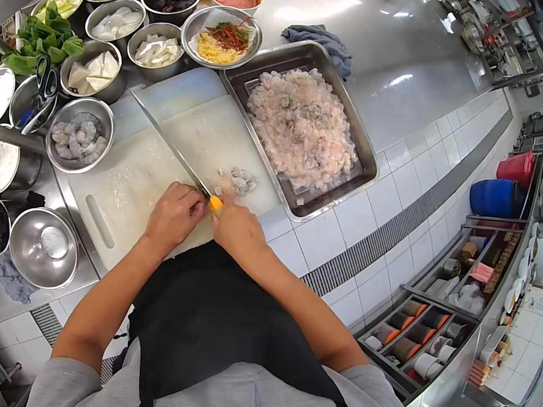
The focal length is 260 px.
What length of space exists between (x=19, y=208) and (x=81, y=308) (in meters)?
0.35

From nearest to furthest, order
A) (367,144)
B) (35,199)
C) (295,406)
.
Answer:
(295,406), (35,199), (367,144)

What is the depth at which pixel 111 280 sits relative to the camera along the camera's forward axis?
0.32 m

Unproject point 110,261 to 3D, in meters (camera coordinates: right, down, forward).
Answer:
(-0.321, 0.118, 0.430)

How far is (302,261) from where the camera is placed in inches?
64.14

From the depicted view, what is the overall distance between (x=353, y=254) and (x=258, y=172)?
1.79m

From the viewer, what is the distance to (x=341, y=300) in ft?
5.67

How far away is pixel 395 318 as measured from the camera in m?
1.55

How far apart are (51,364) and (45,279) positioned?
0.823 feet

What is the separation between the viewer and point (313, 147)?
1.762 ft

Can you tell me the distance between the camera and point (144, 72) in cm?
45.0

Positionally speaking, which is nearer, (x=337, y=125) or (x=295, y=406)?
(x=295, y=406)

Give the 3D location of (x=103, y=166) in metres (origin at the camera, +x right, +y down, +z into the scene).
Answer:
(-0.326, -0.079, 0.420)

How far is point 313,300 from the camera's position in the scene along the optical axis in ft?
1.21

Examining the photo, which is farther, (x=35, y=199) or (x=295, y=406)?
(x=35, y=199)

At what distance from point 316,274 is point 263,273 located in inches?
65.92

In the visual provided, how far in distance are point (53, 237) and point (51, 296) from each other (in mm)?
159

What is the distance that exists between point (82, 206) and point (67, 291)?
0.769 ft

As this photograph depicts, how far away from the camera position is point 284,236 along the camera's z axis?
1708mm

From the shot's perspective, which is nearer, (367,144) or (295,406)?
(295,406)

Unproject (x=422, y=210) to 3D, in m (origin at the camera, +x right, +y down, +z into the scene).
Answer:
(1.450, 0.046, 2.109)

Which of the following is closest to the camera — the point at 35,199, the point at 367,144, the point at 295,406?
the point at 295,406

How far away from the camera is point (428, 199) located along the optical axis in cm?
212.2
